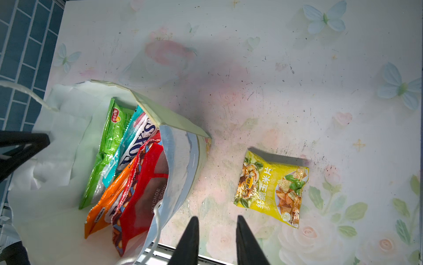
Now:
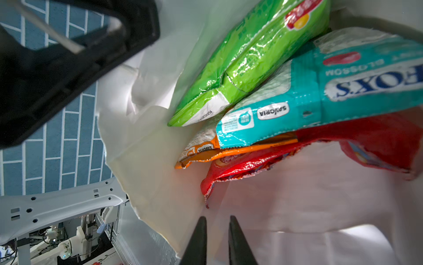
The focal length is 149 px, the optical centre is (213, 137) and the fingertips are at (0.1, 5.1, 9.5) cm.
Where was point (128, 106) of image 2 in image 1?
[32, 183]
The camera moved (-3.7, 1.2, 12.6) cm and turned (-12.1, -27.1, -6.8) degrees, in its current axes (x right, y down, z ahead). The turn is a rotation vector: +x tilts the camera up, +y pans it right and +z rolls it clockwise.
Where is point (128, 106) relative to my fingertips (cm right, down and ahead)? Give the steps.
In image 1: (32, 183)
Lens distortion: small, but non-square pixels can throw off triangulation
Depth by eye: about 10.5 cm
Right of the camera: about -6.0 cm
Down from the camera: about -2.0 cm
Offset = (right, down, depth) - fingertips = (-6.0, -2.0, 10.5) - (0.1, 5.1, 9.5) = (-6.1, -7.1, 1.0) cm
Would the fingertips close on that exact spot? no
